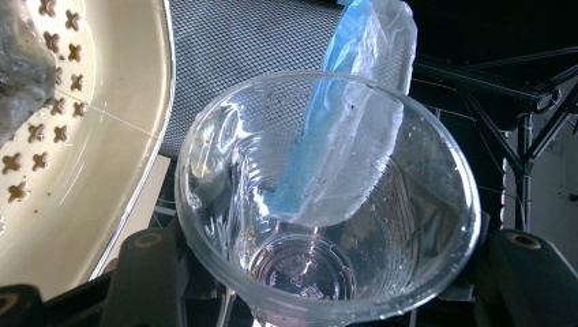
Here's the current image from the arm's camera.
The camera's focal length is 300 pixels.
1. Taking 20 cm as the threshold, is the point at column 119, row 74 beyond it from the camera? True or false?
false
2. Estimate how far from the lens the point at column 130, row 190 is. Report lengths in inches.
~5.0 in
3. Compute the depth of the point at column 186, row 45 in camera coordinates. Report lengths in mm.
~246 mm
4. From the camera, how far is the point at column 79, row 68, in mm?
~114 mm
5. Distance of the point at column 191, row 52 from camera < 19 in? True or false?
true
